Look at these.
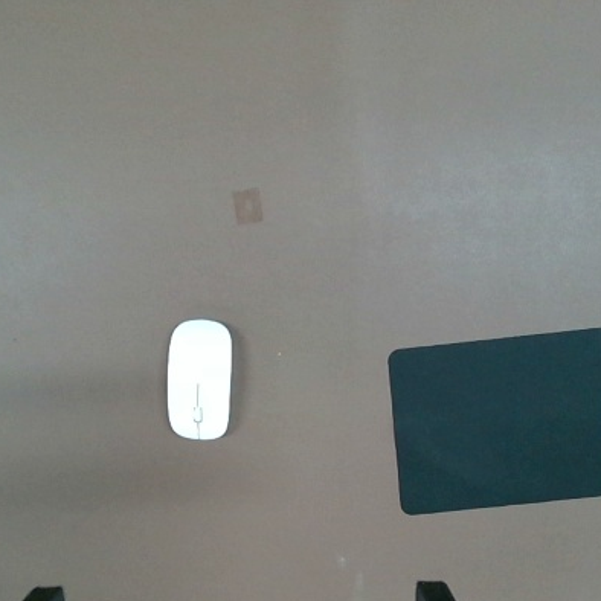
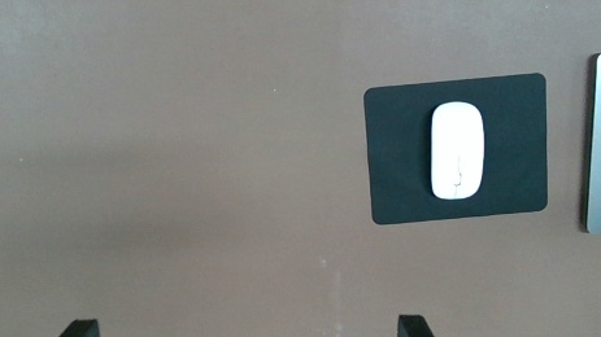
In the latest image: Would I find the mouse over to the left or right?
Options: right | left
right

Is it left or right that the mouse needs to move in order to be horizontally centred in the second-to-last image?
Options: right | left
right

